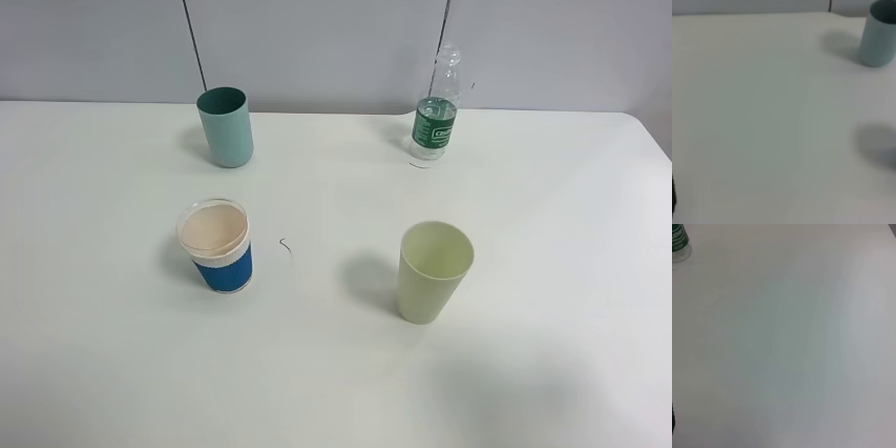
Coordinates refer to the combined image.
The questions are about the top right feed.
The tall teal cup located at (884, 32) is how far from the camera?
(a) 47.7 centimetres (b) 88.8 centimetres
a
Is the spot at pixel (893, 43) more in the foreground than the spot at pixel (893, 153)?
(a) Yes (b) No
b
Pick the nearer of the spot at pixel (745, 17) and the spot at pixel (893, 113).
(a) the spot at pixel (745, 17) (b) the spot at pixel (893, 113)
b
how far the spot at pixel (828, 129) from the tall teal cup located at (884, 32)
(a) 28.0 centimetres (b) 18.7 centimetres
b
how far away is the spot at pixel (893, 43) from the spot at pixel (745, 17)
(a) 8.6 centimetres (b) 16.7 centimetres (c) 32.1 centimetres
c
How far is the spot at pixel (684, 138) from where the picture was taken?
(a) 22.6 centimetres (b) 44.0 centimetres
b
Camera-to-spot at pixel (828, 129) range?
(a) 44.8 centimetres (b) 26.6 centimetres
a
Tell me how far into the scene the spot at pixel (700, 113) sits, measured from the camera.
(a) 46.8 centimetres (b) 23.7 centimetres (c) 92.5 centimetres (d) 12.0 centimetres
a
